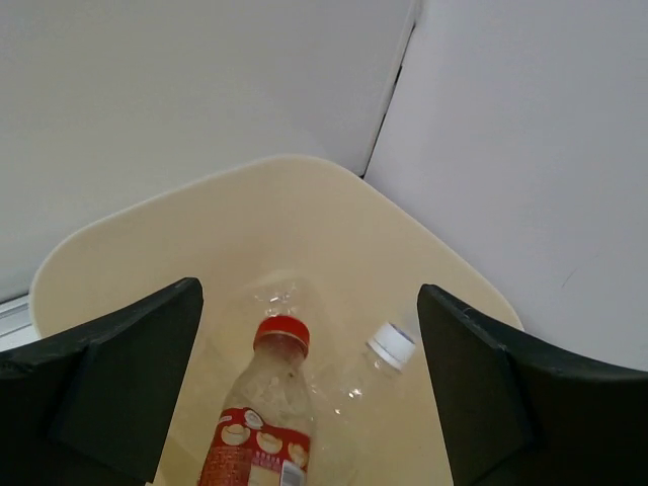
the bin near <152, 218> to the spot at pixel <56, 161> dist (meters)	0.229
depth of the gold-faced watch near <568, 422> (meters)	not in the image
